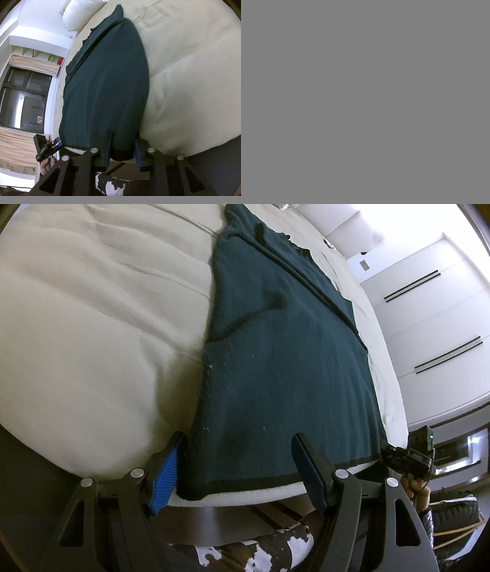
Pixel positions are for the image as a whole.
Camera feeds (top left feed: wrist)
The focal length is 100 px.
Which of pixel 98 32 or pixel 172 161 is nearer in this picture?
pixel 172 161

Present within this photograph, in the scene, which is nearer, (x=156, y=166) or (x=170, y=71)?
(x=156, y=166)

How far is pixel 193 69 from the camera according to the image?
86mm

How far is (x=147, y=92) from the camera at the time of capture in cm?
12.7

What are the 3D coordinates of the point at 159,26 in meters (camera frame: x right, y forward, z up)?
(0.067, 0.131, 0.128)

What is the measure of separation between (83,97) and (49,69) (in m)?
2.48

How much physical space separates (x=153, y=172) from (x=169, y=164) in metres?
0.02

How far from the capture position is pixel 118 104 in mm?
147

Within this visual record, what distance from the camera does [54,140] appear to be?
11.68 inches

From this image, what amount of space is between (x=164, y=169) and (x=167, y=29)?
18.4cm

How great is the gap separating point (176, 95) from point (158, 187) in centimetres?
9.2

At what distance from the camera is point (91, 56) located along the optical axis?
308 mm

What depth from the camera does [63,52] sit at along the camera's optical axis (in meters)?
1.77

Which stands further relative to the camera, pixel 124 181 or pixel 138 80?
pixel 124 181

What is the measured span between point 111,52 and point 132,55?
0.254 feet

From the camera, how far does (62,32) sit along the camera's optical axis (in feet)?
5.10

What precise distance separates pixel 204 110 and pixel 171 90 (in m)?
0.04

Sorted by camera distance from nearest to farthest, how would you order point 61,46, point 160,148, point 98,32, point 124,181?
point 160,148 < point 124,181 < point 98,32 < point 61,46

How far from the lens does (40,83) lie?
1892 mm

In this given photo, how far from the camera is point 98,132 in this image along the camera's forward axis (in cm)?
16.0

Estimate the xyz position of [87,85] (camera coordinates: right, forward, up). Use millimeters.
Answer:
(-93, 261, 36)

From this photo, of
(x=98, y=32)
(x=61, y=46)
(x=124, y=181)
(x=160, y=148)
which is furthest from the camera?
(x=61, y=46)

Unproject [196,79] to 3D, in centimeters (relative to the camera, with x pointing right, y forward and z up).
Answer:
(8.2, 8.2, 2.2)
